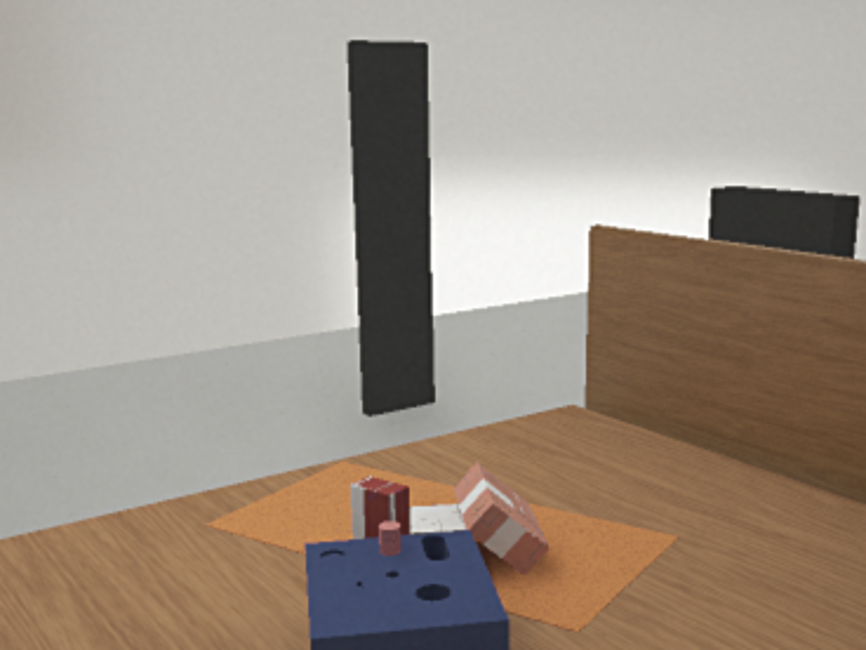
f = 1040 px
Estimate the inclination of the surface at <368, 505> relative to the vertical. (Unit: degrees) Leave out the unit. 1
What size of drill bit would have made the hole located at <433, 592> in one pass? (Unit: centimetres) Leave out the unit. 3.0
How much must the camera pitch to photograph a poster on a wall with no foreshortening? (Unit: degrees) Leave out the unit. 12
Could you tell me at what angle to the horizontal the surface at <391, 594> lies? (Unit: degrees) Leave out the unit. 0
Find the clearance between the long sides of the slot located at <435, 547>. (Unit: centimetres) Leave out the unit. 2.2
